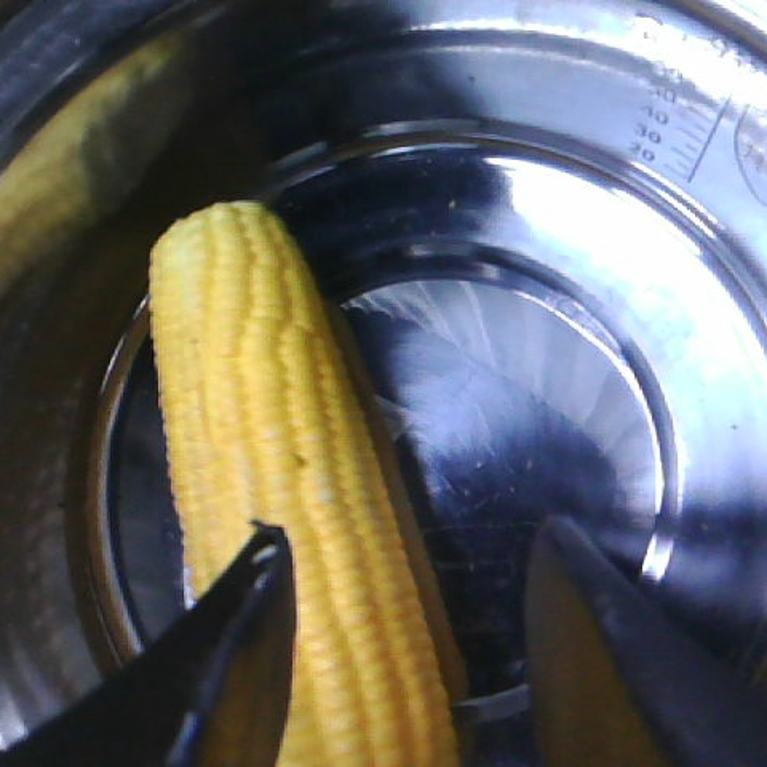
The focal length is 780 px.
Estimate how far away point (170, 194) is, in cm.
20.2
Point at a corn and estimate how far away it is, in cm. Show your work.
Pixel: (270, 443)
Edge pixels: (184, 540), (380, 467)
Span in pixels = √((380 - 184)² + (540 - 467)²) = 209 px
Physical span ≈ 4.7 cm
Distance from the camera = focal length · physical span / span in pixels = 780 · 4.7 / 209 = 17.5 cm
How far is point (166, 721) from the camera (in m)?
0.07
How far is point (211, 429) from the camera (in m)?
0.18
